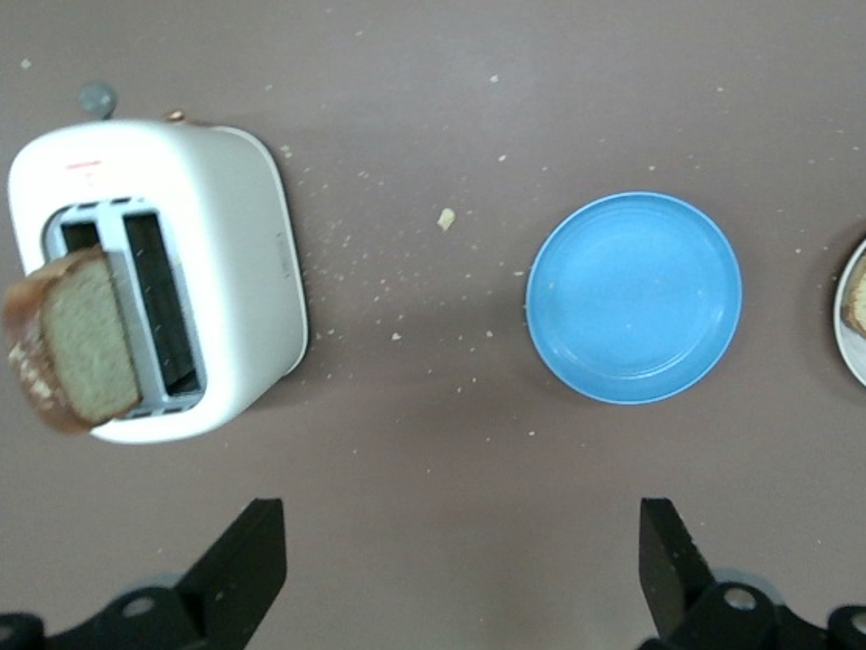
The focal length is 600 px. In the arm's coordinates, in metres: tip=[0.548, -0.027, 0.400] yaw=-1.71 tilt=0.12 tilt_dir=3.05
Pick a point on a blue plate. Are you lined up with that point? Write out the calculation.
Blue plate: pixel (635, 294)
Where the gripper would land: (488, 260)
Offset right in the picture ≈ 0.137 m
Offset up in the picture ≈ -0.035 m
Picture right, in the arm's axes = (cos(yaw), sin(yaw)) = (cos(-1.71), sin(-1.71)) = (-0.139, -0.990)
Picture up, in the arm's axes = (-sin(yaw), cos(yaw)) = (0.990, -0.139)
Move = offset right · picture right + offset up · picture up = 0.137 · (-0.139, -0.990) + (-0.035) · (0.990, -0.139) = (-0.054, -0.131) m
Target = tip + move = (0.548, -0.027) + (-0.054, -0.131) = (0.494, -0.158) m
Length of the move = √((-0.054)² + (-0.131)²) = 0.142 m
Lined up (within 0.02 m)? 0.142 ≥ 0.02, so no
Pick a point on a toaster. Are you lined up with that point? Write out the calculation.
Toaster: pixel (235, 276)
Where the gripper would land: (488, 260)
Offset right in the picture ≈ -0.176 m
Offset up in the picture ≈ 0.017 m (measured parallel to the ground, though from here the point appears below the landing spot)
Picture right, in the arm's axes = (cos(yaw), sin(yaw)) = (cos(-1.71), sin(-1.71)) = (-0.139, -0.990)
Picture up, in the arm's axes = (-sin(yaw), cos(yaw)) = (0.990, -0.139)
Move = offset right · picture right + offset up · picture up = -0.176 · (-0.139, -0.990) + 0.017 · (0.990, -0.139) = (0.041, 0.172) m
Target = tip + move = (0.548, -0.027) + (0.041, 0.172) = (0.589, 0.145) m
Length of the move = √(0.041² + 0.172²) = 0.177 m
Lined up (within 0.02 m)? 0.177 ≥ 0.02, so no
